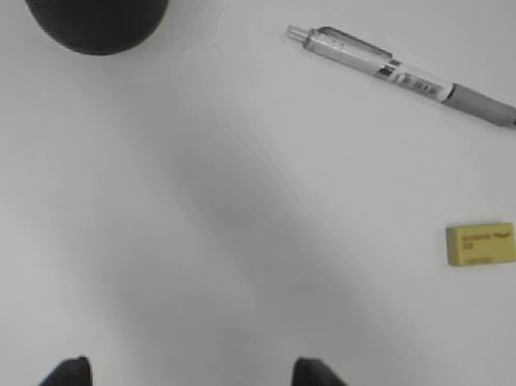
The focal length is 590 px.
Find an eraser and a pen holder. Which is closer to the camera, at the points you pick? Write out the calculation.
Eraser: pixel (480, 245), depth ~ 31.6 cm
Pen holder: pixel (95, 6), depth ~ 25.7 cm
Comparison: 25.7 < 31.6
Closer to the camera: pen holder
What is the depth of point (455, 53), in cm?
32.3
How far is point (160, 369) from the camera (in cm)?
31.8
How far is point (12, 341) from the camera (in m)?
0.31
